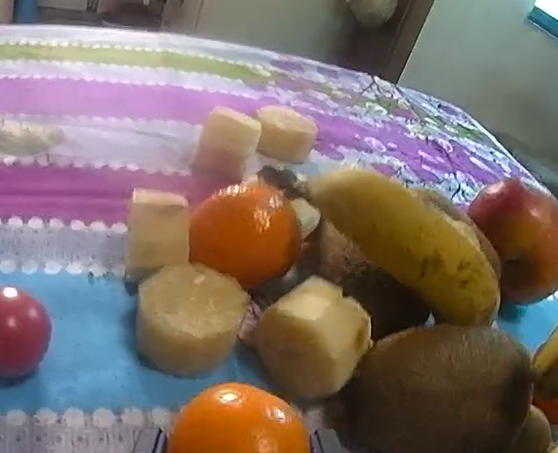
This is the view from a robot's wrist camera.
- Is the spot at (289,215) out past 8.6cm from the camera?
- Yes.
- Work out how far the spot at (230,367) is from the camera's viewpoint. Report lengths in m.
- About 0.163m.
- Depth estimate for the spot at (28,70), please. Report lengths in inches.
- About 12.2in.
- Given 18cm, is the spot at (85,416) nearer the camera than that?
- Yes.
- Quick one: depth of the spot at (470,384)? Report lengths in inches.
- About 5.6in.
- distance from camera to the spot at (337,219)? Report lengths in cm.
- About 15.5cm.
